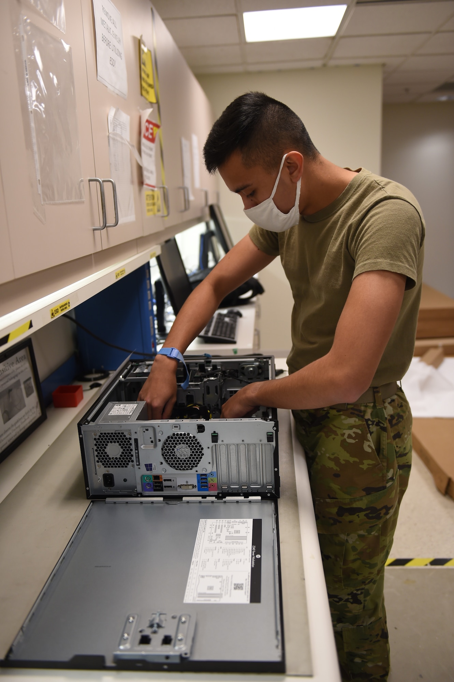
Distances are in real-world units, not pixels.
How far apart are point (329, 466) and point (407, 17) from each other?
303cm

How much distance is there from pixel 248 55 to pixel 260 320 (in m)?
2.15

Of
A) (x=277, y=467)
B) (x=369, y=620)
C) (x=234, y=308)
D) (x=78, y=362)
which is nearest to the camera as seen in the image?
(x=277, y=467)

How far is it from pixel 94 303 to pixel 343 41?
2807mm

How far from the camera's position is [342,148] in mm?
4121

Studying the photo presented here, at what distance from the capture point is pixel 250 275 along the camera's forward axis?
1.48 meters

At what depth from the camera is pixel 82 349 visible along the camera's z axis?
1.81 meters

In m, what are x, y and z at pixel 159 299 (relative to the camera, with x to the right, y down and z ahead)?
(-0.33, -0.20, 2.30)

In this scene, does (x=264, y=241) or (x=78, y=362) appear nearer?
(x=264, y=241)

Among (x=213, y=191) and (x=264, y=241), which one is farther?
(x=213, y=191)

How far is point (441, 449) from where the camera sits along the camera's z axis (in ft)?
8.79

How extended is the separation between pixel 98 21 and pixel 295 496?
1133 mm

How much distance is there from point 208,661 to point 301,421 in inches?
27.4

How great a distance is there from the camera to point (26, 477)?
3.71ft

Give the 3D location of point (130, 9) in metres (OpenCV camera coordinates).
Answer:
(-0.27, -0.94, 1.35)

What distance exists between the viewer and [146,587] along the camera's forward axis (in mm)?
781

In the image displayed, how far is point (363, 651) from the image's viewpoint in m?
1.27

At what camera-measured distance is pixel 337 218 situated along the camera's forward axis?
109 centimetres

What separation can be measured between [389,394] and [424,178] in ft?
17.7

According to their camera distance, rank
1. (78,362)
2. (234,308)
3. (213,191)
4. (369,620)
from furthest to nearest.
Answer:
(213,191) → (234,308) → (78,362) → (369,620)

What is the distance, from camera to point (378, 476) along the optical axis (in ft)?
3.72

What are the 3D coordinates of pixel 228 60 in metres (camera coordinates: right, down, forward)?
(0.01, -2.17, 3.68)

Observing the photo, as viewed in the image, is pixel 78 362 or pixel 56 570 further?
pixel 78 362
